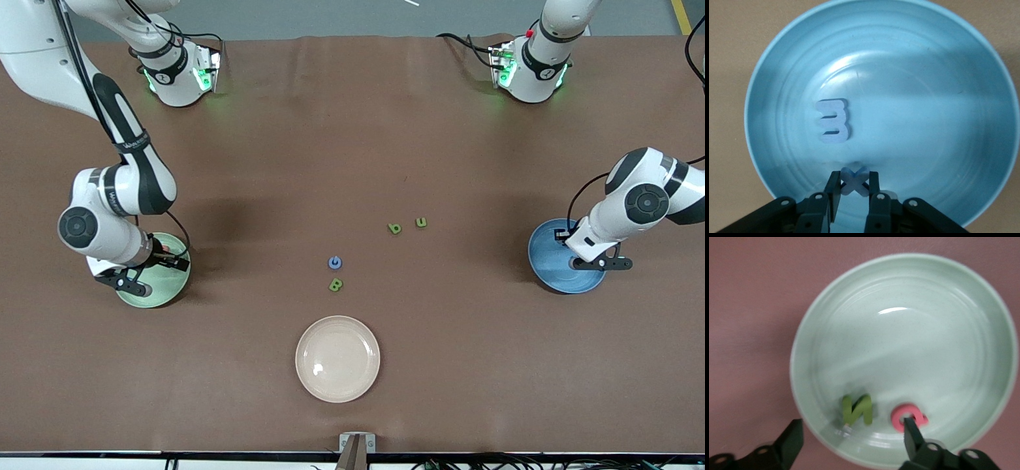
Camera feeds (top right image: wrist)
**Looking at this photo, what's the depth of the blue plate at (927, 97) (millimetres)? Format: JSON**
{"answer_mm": 145}

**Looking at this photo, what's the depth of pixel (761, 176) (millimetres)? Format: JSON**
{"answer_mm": 156}

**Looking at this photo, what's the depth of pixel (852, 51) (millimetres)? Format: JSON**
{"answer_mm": 141}

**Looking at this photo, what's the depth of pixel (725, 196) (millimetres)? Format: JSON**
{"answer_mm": 205}

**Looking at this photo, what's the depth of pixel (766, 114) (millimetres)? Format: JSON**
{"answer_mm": 155}

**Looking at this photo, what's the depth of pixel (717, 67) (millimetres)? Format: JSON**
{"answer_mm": 163}

